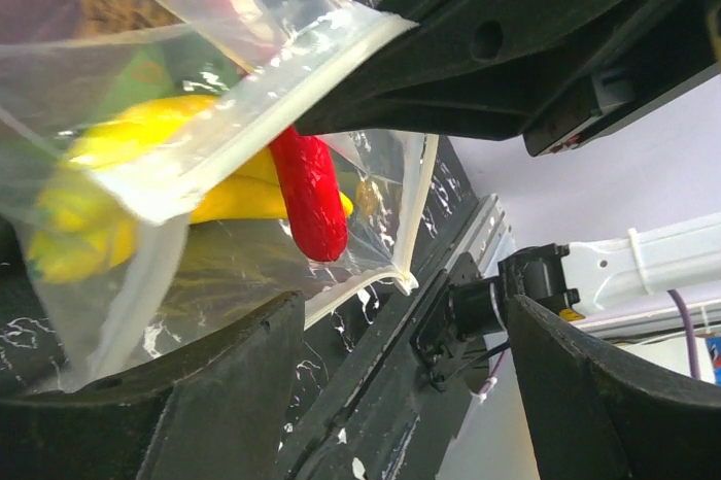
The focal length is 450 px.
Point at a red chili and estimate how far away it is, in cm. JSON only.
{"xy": [310, 195], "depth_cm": 23.0}
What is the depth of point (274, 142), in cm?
22.9
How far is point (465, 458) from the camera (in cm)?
46.5
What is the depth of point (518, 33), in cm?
9.6
